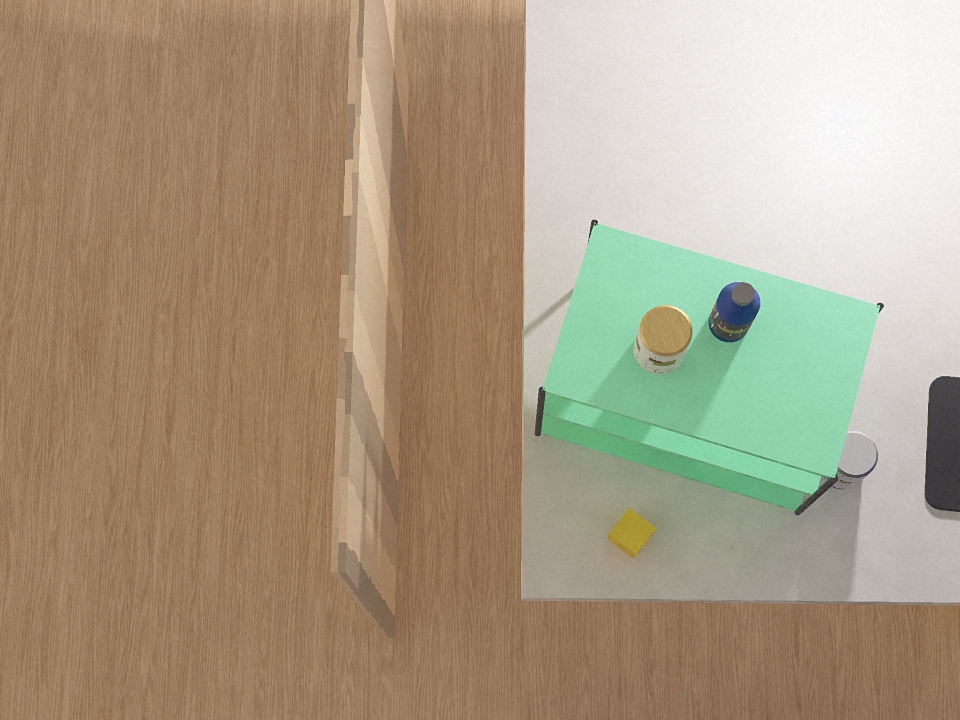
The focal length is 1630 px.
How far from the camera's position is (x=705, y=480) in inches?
102.34

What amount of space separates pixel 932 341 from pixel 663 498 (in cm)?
51.6

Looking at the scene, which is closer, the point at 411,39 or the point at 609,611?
the point at 609,611

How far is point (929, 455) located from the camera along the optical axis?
260.9 cm

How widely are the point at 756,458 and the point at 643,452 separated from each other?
0.22m

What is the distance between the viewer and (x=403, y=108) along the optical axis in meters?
3.32

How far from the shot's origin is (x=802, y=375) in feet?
7.70

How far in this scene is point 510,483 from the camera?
10.703 ft

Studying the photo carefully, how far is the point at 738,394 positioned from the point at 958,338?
20.95 inches

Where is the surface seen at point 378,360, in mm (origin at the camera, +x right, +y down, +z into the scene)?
(-170, 1, 2725)

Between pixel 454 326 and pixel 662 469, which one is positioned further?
pixel 454 326

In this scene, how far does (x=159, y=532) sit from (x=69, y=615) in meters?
0.24

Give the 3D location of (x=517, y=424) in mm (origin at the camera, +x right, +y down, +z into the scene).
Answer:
(76, 130, 3292)

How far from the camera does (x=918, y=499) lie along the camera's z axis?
260.1 cm

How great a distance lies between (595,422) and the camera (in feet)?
8.13

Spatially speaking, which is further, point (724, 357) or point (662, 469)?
point (662, 469)

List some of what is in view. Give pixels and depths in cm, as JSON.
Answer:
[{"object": "bottle", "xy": [734, 311], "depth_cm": 224.6}]

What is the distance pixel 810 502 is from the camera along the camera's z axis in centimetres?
247.9
